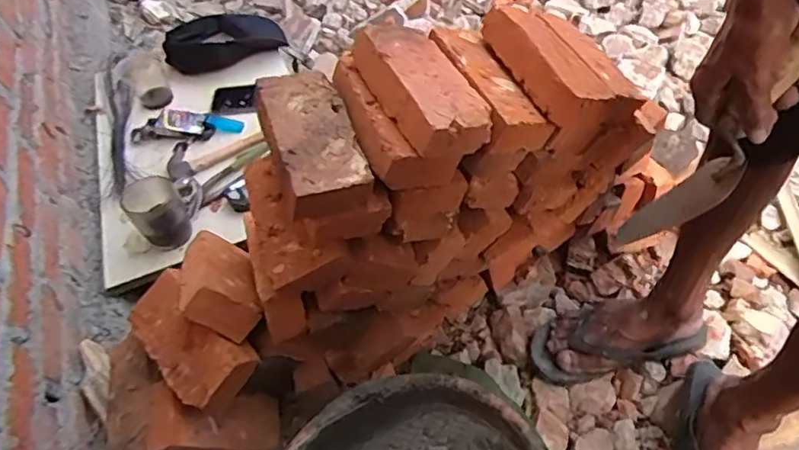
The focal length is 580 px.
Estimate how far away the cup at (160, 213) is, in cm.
87.1
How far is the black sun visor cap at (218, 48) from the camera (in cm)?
121.3
